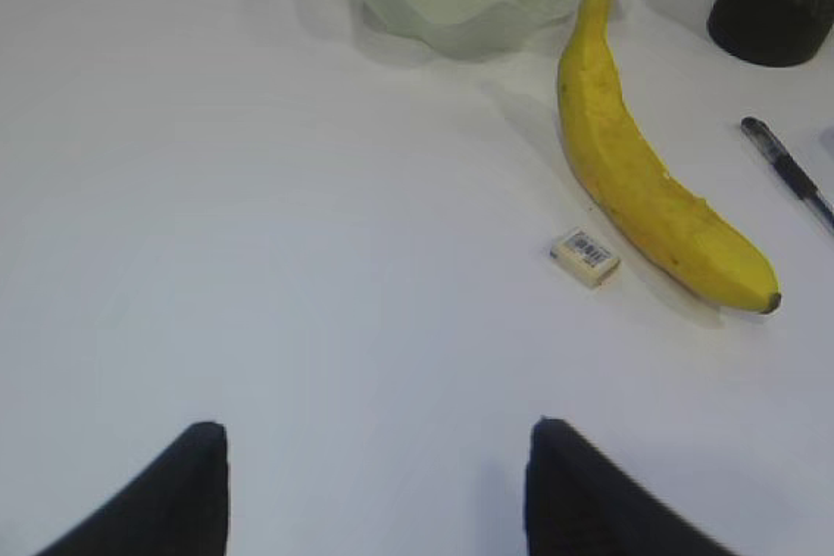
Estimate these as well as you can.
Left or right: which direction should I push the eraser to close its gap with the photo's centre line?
Left
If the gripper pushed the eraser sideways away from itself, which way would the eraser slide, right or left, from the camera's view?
Right
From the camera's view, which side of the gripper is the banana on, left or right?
Right
